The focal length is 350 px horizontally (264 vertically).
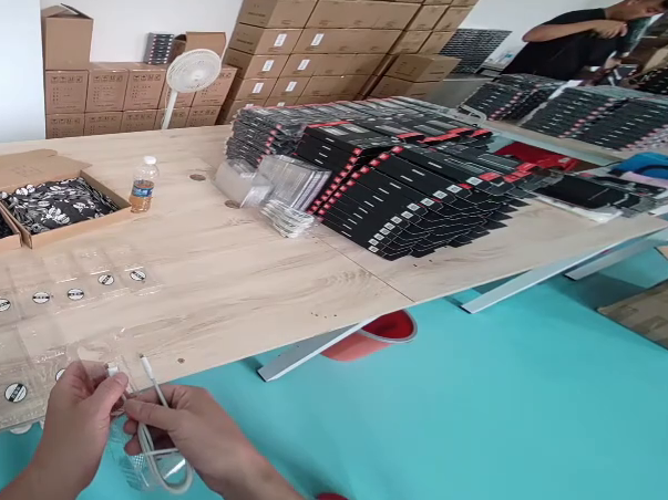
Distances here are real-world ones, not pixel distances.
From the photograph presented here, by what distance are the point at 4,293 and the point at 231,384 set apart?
3.492 ft

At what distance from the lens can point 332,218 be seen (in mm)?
1217

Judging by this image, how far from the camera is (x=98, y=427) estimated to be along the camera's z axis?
11.46 inches

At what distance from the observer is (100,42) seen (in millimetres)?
1897

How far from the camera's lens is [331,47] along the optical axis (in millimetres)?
3275

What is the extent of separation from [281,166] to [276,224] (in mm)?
218

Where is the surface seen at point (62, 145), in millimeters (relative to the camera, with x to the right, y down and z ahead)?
(-839, -496, 1026)

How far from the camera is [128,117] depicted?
92.15 inches

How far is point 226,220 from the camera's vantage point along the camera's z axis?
1.060 meters

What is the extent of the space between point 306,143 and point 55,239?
0.798 metres

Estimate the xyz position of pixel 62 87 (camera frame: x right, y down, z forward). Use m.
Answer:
(-1.445, -1.377, 1.726)

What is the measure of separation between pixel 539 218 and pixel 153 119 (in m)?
2.195

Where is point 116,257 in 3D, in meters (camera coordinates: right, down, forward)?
(-0.430, 0.044, 0.757)

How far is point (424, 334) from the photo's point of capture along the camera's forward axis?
229.8cm

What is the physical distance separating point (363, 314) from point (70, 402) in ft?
2.447

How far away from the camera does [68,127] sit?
2033 mm

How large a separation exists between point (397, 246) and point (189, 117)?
2.535 m

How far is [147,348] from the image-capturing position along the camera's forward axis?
63.5 cm
